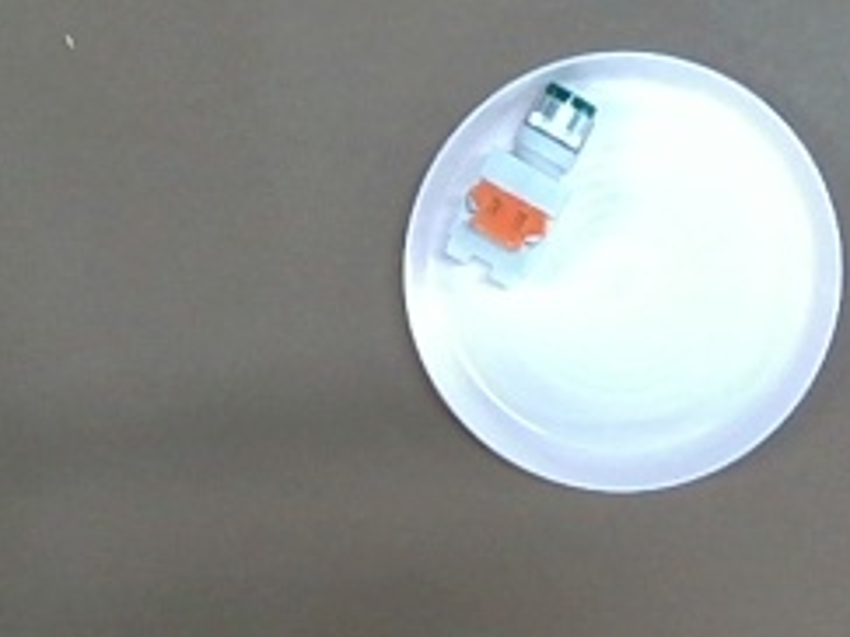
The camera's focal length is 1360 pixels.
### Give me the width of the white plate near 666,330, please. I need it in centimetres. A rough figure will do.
My estimate is 18 cm.

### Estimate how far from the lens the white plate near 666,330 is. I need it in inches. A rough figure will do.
23 in or so.

